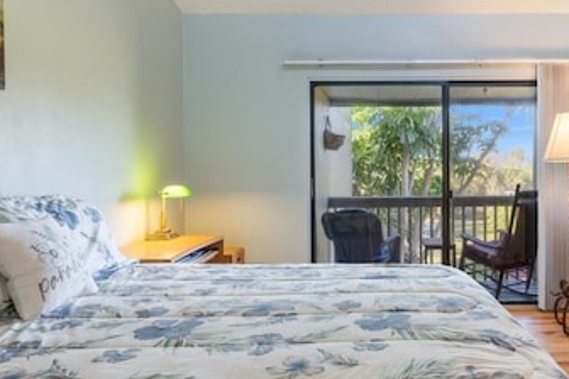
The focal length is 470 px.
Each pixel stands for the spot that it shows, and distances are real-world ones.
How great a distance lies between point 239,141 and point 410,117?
1.46m

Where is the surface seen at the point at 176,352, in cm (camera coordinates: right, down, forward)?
(-25, 41, 129)

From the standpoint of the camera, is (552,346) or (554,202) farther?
(554,202)

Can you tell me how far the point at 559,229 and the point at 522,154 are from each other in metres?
0.69

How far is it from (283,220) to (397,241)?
97cm

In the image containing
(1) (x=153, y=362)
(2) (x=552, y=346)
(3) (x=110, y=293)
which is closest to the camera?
(1) (x=153, y=362)

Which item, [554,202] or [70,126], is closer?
[70,126]

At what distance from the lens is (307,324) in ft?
4.70

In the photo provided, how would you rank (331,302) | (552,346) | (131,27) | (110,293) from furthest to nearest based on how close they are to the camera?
(131,27) > (552,346) > (110,293) > (331,302)

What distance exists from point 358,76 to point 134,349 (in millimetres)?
3021

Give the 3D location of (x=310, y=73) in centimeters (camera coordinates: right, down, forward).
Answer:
(24, -97, 391)

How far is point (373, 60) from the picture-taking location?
3.72 m

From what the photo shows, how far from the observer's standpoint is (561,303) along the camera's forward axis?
3.41 meters

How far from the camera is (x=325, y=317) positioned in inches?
58.7

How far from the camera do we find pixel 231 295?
1858 millimetres

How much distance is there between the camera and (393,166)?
13.0 feet

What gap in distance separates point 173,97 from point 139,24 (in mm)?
649

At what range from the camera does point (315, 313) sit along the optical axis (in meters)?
1.55

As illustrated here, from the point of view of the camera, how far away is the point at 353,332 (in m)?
1.33

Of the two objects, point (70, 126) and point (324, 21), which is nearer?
point (70, 126)

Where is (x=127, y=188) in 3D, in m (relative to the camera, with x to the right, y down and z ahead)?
(-0.98, -0.01, 3.38)

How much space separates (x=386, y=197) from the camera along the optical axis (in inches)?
156

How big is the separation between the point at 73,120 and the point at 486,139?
9.74ft
